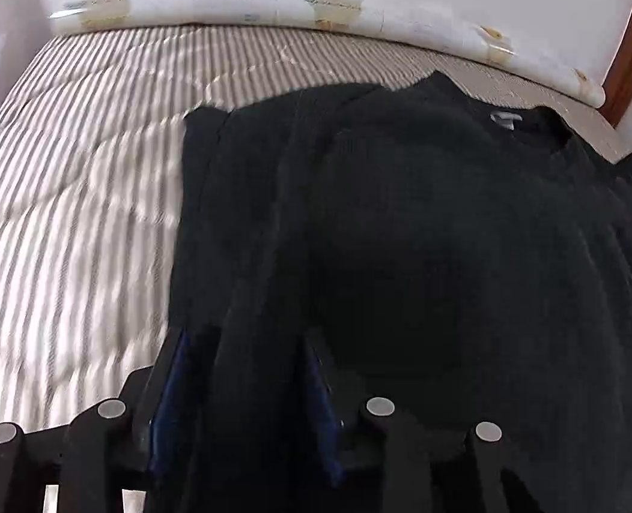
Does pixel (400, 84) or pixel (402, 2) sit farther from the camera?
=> pixel (402, 2)
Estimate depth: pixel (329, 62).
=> 0.310m
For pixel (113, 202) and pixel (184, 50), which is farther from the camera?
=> pixel (184, 50)
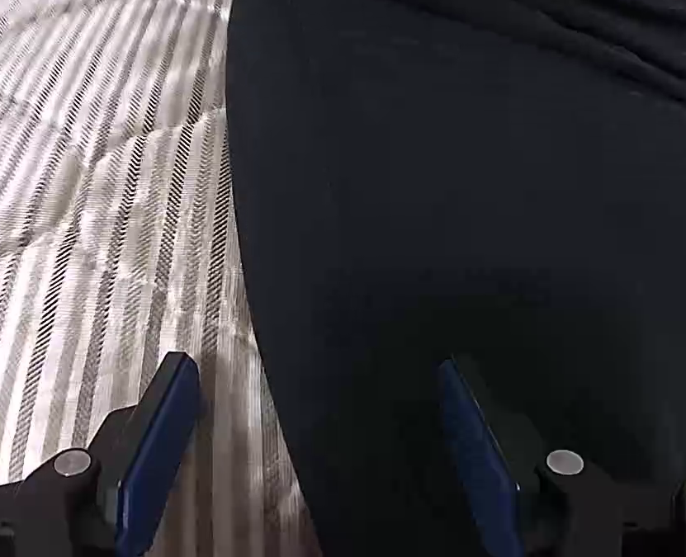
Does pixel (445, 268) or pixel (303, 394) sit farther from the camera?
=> pixel (445, 268)
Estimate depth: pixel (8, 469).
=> 0.107m
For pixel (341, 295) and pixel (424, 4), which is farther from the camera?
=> pixel (424, 4)
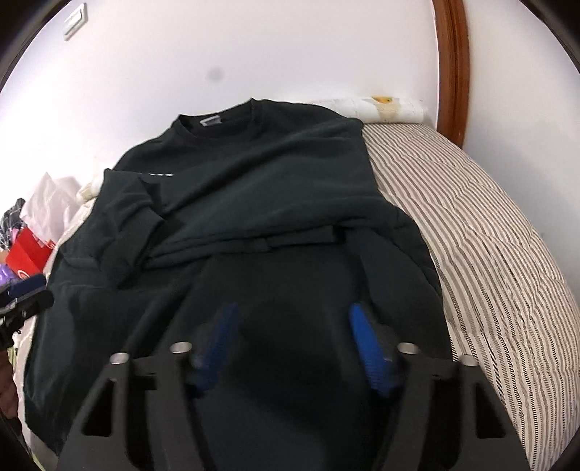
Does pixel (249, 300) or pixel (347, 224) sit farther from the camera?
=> pixel (347, 224)
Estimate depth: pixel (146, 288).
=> 0.169m
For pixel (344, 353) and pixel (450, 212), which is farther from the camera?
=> pixel (450, 212)
